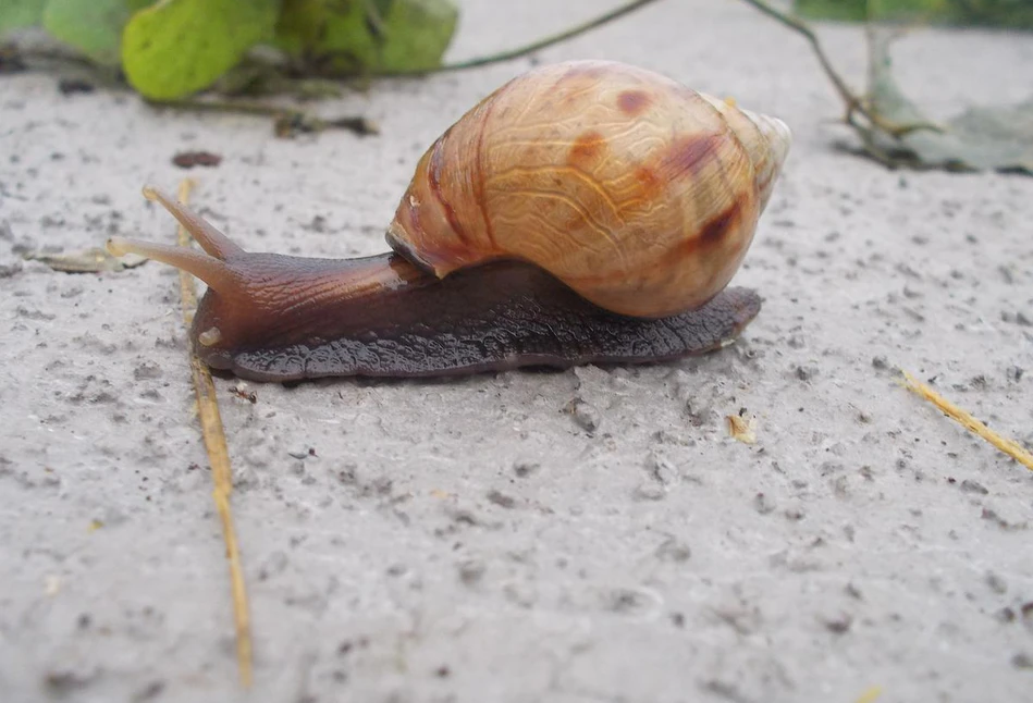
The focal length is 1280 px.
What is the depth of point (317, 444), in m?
0.148
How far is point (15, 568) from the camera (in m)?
0.127
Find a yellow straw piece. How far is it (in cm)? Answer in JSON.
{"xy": [216, 466], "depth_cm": 14.1}
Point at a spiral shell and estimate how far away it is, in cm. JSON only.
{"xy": [597, 185], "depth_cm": 14.8}
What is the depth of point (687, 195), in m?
0.148
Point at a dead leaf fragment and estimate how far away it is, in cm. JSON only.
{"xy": [86, 261], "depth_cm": 17.9}
